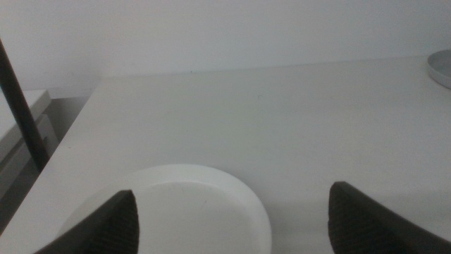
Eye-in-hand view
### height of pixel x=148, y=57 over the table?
41 mm

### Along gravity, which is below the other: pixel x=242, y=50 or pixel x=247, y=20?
pixel x=242, y=50

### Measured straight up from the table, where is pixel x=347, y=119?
0 mm

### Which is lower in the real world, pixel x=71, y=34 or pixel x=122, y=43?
pixel x=122, y=43

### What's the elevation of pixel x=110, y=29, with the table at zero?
97 mm

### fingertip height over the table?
143 mm

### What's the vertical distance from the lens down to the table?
229 mm

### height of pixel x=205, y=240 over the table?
0 mm

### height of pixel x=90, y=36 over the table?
87 mm

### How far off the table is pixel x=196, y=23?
95 mm

